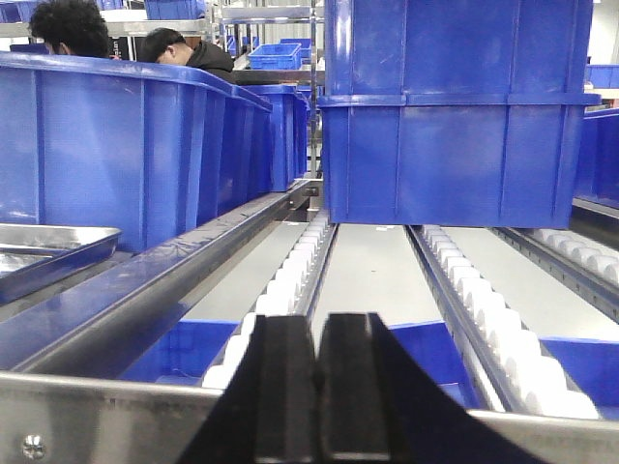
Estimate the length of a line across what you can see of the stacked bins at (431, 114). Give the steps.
Actual size ≈ 32.1 cm
Endpoints: (322, 114), (583, 114)
Size in pixels = 583 - 322 = 261 px
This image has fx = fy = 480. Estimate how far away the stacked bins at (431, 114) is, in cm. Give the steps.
Depth = focal length · actual size / size in pixels = 480 · 32.1 / 261 = 59.0 cm
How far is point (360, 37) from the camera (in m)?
0.610
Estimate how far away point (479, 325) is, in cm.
33.0
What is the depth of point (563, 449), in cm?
15.3
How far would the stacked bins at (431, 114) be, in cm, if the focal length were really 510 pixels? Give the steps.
Depth = focal length · actual size / size in pixels = 510 · 32.1 / 261 = 62.7 cm
